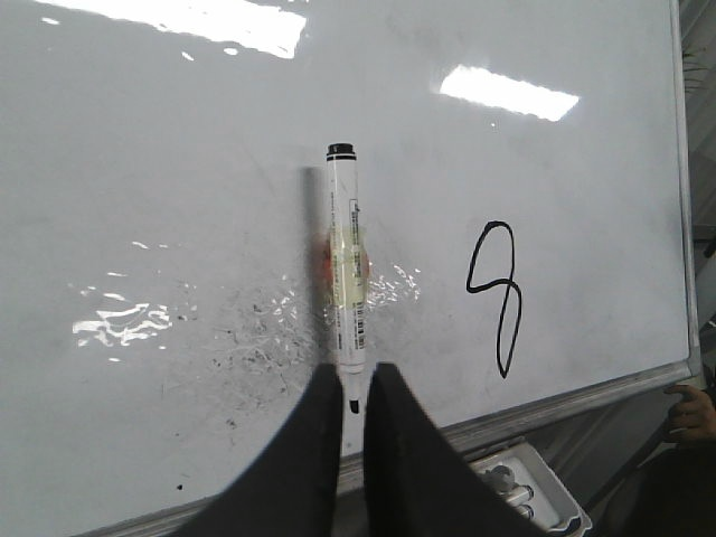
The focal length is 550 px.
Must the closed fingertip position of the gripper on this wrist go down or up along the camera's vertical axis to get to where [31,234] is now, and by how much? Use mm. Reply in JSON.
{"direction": "up", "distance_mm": 37}

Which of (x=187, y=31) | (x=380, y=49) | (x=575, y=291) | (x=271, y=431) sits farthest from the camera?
(x=575, y=291)

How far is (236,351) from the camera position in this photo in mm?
266

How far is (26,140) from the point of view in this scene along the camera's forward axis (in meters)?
0.21

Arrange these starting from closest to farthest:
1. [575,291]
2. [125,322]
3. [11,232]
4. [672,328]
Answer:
[11,232] → [125,322] → [575,291] → [672,328]

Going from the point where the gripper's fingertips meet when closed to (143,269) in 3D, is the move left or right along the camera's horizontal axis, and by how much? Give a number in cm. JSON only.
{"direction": "left", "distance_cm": 9.2}

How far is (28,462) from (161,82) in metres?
0.16

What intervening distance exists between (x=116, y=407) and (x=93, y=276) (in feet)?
0.18

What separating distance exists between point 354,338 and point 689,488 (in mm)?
1039

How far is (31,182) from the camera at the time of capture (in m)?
0.21

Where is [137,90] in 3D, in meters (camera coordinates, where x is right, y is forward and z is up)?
(-0.095, 0.239, 0.067)

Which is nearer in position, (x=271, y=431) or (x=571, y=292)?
(x=271, y=431)

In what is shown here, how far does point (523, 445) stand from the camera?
0.61 meters

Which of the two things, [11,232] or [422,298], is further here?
[422,298]

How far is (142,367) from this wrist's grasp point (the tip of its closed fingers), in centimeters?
15.3

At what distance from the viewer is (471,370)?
377 mm

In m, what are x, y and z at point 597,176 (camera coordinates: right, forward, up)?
(0.214, 0.498, 0.063)

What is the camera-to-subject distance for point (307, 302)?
0.29 m

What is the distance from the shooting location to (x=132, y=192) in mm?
237

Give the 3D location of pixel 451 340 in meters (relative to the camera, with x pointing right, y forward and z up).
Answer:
(0.061, 0.366, -0.063)

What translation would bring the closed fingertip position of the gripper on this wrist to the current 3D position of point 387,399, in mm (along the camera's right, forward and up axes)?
(5, -22, 7)

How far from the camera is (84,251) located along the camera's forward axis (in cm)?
22.5

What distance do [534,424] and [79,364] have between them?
1.045ft

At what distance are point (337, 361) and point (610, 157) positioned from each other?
353 millimetres

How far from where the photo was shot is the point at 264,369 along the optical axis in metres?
0.28

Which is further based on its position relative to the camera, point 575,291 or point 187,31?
point 575,291

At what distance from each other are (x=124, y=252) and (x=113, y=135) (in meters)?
0.05
